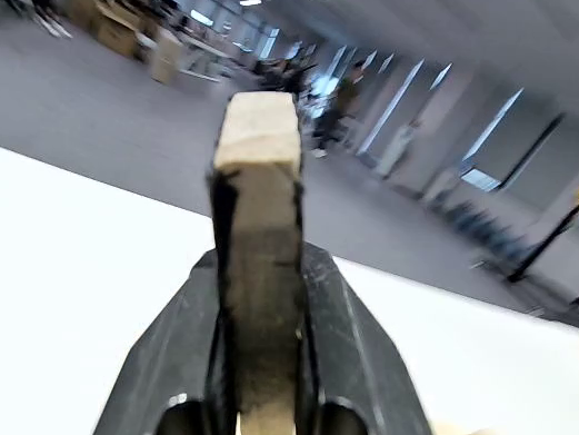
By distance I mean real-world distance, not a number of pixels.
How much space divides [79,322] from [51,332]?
19 mm

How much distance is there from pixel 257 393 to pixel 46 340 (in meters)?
0.218

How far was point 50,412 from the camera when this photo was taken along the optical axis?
0.182 meters

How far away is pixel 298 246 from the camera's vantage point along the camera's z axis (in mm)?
58

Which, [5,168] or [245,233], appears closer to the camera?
[245,233]

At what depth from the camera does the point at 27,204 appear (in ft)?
1.028

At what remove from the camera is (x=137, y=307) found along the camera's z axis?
0.900 ft

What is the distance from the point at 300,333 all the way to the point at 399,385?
1.9cm

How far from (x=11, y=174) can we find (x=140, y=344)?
385 millimetres

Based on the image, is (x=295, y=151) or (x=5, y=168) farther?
(x=5, y=168)

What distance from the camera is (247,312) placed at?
61 mm

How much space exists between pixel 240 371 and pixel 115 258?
28.7cm

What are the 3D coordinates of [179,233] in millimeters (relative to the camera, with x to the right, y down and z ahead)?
(-132, 19, 397)

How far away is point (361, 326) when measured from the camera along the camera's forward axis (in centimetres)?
6.3

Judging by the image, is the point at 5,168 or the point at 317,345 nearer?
the point at 317,345

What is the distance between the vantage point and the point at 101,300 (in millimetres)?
263

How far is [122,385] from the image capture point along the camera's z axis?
55mm

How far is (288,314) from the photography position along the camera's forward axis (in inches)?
2.44

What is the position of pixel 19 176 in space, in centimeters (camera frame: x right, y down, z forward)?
(-28.0, -4.3, 34.0)

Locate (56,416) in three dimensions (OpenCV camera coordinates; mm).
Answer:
(-133, 114, 181)

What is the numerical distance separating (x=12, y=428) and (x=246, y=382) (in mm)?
186
